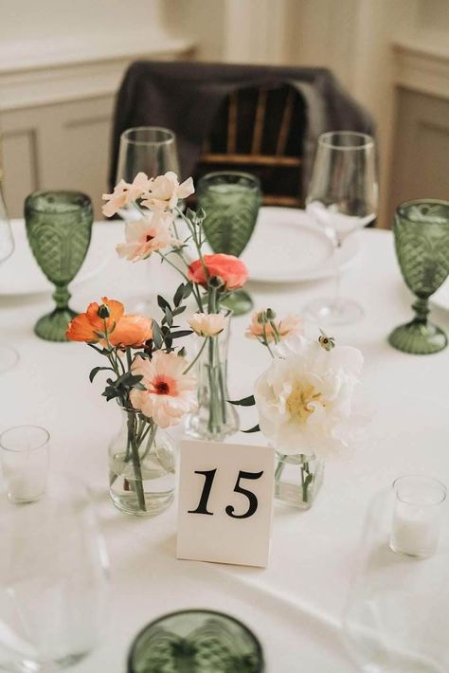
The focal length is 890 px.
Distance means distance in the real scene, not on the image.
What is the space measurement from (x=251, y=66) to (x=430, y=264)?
1.03 m

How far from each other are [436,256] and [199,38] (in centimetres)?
181

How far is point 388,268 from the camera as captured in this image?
1.53 m

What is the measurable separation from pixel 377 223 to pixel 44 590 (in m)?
2.50

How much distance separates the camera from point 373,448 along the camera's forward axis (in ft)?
3.43

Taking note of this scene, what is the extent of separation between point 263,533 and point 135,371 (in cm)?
19

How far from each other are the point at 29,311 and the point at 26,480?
587mm

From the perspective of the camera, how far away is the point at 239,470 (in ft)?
2.70

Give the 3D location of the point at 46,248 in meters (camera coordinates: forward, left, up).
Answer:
(1.27, 0.25, 0.12)

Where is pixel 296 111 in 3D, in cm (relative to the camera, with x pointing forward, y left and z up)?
(210, -17, 53)

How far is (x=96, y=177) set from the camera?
2912mm

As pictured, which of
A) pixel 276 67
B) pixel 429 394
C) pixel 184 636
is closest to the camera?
pixel 184 636

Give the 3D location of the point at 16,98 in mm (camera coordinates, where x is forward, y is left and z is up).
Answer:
(2639, 613, 703)

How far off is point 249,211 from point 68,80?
1575 millimetres

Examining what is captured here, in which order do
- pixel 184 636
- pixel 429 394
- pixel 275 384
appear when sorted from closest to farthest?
pixel 184 636, pixel 275 384, pixel 429 394

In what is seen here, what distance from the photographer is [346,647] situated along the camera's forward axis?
0.62 m

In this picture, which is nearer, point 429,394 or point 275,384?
point 275,384

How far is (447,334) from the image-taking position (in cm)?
133

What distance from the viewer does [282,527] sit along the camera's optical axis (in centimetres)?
90

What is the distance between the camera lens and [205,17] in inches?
109

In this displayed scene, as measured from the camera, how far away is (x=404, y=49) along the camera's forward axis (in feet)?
8.70

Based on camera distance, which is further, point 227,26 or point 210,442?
point 227,26

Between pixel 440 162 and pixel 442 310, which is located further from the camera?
pixel 440 162
